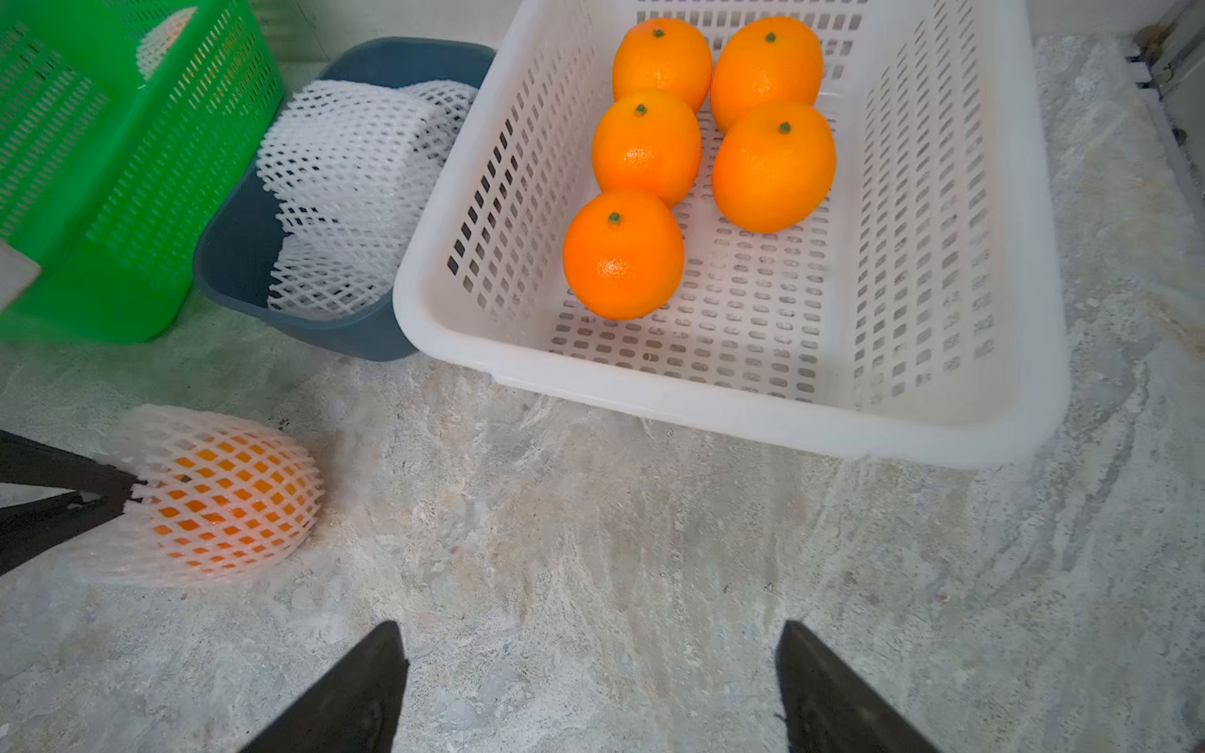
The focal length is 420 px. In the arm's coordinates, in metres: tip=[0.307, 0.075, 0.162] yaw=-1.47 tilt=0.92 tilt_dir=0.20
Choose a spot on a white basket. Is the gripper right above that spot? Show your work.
White basket: at (717, 403)
Spot straight below the gripper: (619, 627)
Gap right in the picture ≈ 0.045 m
Gap up in the picture ≈ 0.074 m
Picture right, in the arm's axes = (cos(yaw), sin(yaw)) = (cos(-1.47), sin(-1.47)) = (0.101, -0.995)
Picture up, in the arm's axes = (-sin(yaw), cos(yaw)) = (0.995, 0.101)
Move = gap right × picture right + gap up × picture up = 0.045 × (0.101, -0.995) + 0.074 × (0.995, 0.101) = (0.078, -0.037) m
New position = tip + move = (0.307, 0.075) + (0.078, -0.037) = (0.385, 0.038) m
Length of the move = √(0.078² + (-0.037)²) = 0.086 m
Lined up (within 0.02 m)? 0.086 ≥ 0.02, so no
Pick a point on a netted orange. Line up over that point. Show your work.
Netted orange: at (228, 496)
Spot straight below the gripper: (619, 627)
Gap right in the picture ≈ -0.198 m
Gap up in the picture ≈ 0.055 m
Picture right, in the arm's axes = (cos(yaw), sin(yaw)) = (cos(-1.47), sin(-1.47)) = (0.101, -0.995)
Picture up, in the arm's axes = (-sin(yaw), cos(yaw)) = (0.995, 0.101)
Move = gap right × picture right + gap up × picture up = -0.198 × (0.101, -0.995) + 0.055 × (0.995, 0.101) = (0.035, 0.203) m
New position = tip + move = (0.307, 0.075) + (0.035, 0.203) = (0.342, 0.278) m
Length of the move = √(0.035² + 0.203²) = 0.206 m
Lined up already (within 0.02 m)? 0.206 ≥ 0.02, so no
